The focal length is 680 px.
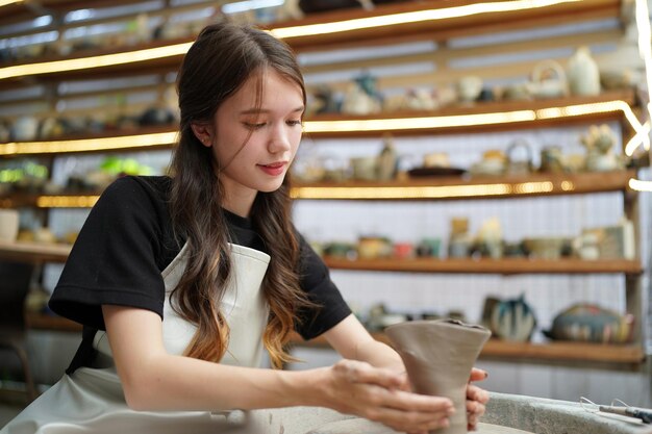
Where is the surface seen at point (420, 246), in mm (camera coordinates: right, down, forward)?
(557, 172, 4000)

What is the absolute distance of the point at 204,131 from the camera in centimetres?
131

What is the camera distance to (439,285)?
425 centimetres

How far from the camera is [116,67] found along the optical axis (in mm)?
5152

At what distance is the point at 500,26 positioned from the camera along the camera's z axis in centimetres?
401

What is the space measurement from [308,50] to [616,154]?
208cm

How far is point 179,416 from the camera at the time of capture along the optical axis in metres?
1.15

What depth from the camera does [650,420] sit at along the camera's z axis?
0.96 metres

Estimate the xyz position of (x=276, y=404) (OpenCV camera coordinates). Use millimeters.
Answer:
(-69, 261, 942)

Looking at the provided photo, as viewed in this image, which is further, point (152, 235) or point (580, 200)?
point (580, 200)

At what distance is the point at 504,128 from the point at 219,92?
10.1 feet

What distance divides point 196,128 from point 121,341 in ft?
1.51

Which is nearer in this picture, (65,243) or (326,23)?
(326,23)

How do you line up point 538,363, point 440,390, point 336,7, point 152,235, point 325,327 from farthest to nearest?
1. point 336,7
2. point 538,363
3. point 325,327
4. point 152,235
5. point 440,390

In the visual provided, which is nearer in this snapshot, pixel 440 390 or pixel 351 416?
pixel 440 390

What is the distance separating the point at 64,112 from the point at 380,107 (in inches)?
124

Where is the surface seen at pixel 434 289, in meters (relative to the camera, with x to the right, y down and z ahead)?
(0.69, 0.46, 4.27)

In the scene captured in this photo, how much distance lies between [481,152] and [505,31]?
0.73m

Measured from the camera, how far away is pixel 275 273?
4.52 feet

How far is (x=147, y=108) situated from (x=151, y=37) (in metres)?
0.52

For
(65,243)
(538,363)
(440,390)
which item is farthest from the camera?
(65,243)

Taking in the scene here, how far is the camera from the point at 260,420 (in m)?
1.22

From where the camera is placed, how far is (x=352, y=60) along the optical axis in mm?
4793
